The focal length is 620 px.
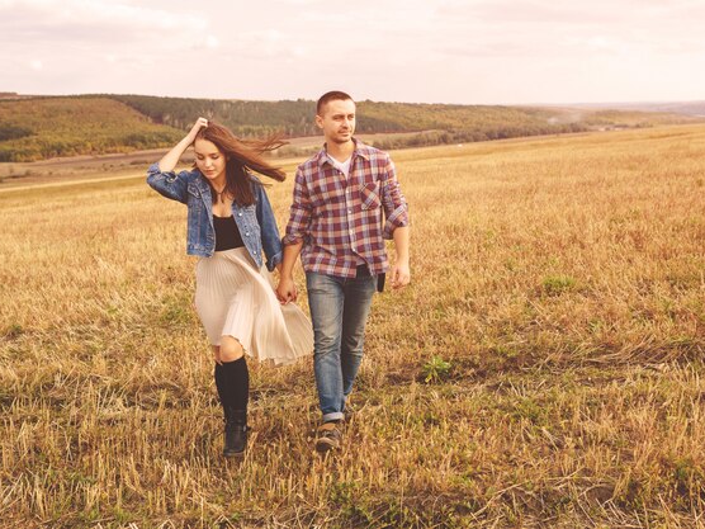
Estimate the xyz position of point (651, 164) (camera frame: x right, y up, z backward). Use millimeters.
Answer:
(11466, 3851, -24144)

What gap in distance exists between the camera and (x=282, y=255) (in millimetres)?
4496

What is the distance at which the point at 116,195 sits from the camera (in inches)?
1311

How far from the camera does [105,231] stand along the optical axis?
16.4 m

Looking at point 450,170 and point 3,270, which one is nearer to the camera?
point 3,270

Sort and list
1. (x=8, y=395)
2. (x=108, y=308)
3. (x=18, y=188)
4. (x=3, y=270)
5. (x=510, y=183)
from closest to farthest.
(x=8, y=395)
(x=108, y=308)
(x=3, y=270)
(x=510, y=183)
(x=18, y=188)

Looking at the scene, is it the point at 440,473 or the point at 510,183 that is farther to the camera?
the point at 510,183

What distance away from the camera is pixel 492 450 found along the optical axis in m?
3.98

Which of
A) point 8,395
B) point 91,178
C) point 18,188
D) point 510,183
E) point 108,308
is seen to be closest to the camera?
point 8,395

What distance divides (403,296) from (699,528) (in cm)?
487

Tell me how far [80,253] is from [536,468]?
447 inches

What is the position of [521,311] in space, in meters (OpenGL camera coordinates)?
(1.83, -0.51, -6.77)

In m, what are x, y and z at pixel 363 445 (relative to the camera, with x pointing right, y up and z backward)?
(0.07, -1.19, -4.09)

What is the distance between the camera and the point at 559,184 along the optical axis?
63.7 feet

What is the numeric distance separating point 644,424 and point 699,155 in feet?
88.7

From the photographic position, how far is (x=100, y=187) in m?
50.6

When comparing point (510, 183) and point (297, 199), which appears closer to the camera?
point (297, 199)

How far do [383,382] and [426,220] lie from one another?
8818 millimetres

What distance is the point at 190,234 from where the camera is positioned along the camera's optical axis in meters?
4.18

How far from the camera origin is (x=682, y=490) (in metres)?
3.54

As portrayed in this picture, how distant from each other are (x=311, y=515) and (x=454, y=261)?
629cm

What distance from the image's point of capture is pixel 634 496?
3.50 meters

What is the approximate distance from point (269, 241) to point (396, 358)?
196 centimetres
